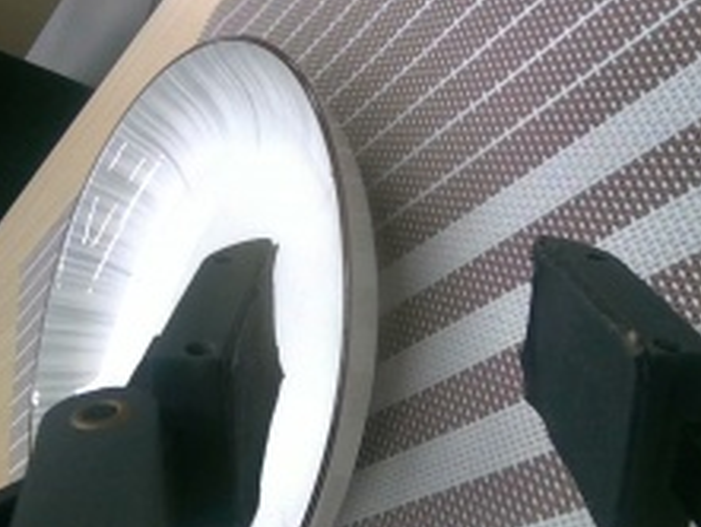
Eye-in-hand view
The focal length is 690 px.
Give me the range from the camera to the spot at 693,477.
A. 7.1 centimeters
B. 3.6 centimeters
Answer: A.
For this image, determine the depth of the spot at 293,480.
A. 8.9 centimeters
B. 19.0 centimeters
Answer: B.
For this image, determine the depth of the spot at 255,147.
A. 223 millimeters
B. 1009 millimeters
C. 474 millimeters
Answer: A.
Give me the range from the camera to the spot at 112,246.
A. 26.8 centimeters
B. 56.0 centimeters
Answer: A.
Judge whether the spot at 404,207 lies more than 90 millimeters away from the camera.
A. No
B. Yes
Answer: B.
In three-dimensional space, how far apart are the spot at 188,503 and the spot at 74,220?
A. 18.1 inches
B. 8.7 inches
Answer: B.
